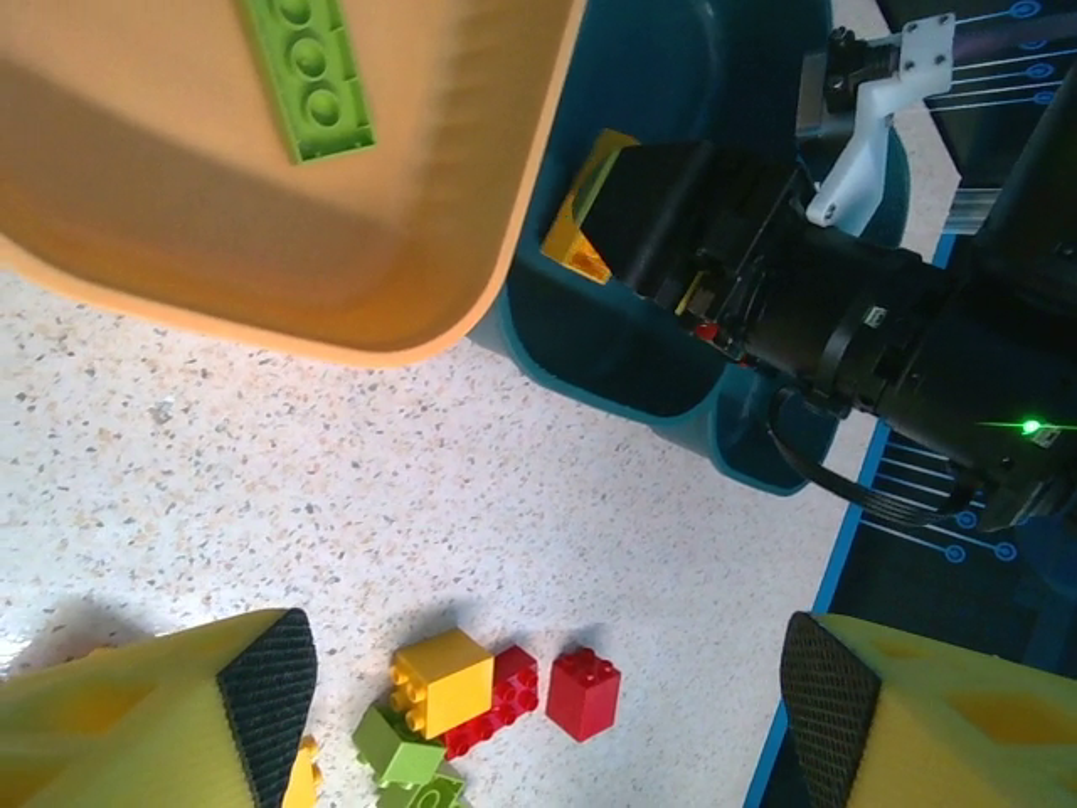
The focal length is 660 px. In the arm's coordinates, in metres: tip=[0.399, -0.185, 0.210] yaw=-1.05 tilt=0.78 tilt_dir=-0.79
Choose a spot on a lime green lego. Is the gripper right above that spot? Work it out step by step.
Lime green lego: pixel (300, 34)
Where the gripper would land: (169, 386)
Offset right in the image: about 0.053 m
Offset up in the image: about 0.117 m
Image right, in the arm's axes = (cos(yaw), sin(yaw)) = (cos(-1.05), sin(-1.05)) = (0.498, -0.867)
Image up, in the arm's axes = (-sin(yaw), cos(yaw)) = (0.867, 0.498)
Move = offset right * image right + offset up * image up = 0.053 * (0.498, -0.867) + 0.117 * (0.867, 0.498) = (0.128, 0.012) m
Goal = tip + move = (0.399, -0.185) + (0.128, 0.012) = (0.527, -0.173) m
Length of the move = sqrt(0.128^2 + 0.012^2) = 0.129 m
Lined up (within 0.02 m)? 0.129 >= 0.02, so no
